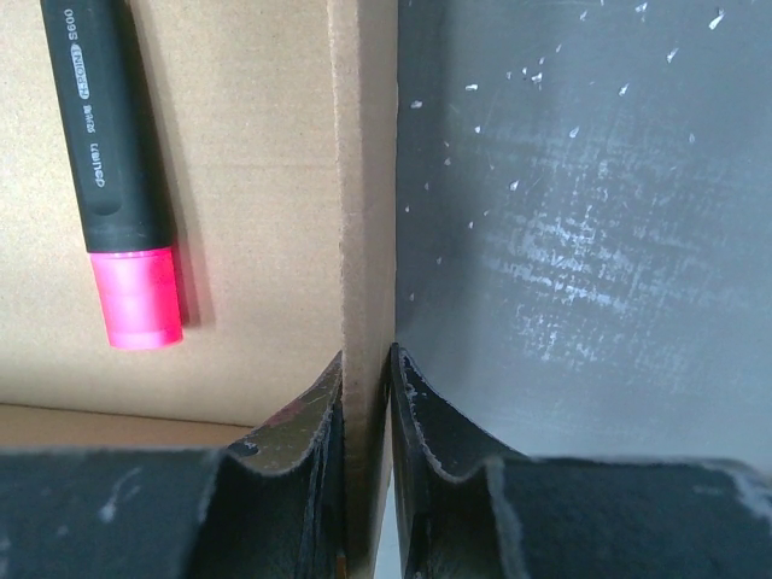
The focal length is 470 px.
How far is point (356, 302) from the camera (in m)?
0.091
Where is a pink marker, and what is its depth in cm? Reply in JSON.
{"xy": [111, 138], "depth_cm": 13.4}
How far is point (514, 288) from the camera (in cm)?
14.7
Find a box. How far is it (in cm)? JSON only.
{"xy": [274, 95], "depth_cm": 13.7}
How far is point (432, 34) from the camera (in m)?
0.129
